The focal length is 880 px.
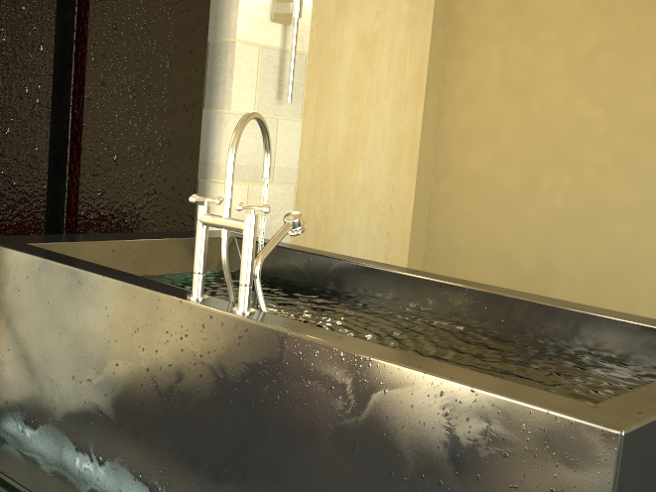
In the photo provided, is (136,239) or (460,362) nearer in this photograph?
(460,362)

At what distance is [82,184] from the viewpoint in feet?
11.0

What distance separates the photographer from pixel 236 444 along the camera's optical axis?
198cm

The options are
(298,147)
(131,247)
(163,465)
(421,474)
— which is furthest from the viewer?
(298,147)

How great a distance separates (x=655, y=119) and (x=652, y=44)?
0.40 metres

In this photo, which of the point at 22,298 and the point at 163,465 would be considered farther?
the point at 22,298

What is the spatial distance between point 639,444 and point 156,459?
3.95 ft

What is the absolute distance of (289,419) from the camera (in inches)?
73.6

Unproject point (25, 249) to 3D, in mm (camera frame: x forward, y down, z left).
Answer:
(2614, 10, 905)

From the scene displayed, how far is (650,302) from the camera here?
4.75 metres

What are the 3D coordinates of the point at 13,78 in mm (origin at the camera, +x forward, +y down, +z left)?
(3086, -590, 1110)

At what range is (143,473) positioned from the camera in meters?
2.21

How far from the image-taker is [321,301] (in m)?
2.86

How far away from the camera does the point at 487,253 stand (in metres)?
5.40

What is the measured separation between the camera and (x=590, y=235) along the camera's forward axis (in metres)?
4.96

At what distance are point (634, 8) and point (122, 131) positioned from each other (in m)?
2.90

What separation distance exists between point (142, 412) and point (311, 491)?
1.90 feet

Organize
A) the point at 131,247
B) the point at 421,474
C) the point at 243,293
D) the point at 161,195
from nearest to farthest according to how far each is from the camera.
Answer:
the point at 421,474
the point at 243,293
the point at 131,247
the point at 161,195

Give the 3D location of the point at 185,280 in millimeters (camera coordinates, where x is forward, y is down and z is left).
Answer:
(2999, 117, 489)

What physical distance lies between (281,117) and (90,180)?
105 cm

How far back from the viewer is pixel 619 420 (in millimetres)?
1442

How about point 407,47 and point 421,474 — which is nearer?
point 421,474

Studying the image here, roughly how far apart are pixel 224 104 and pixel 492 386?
2568 millimetres
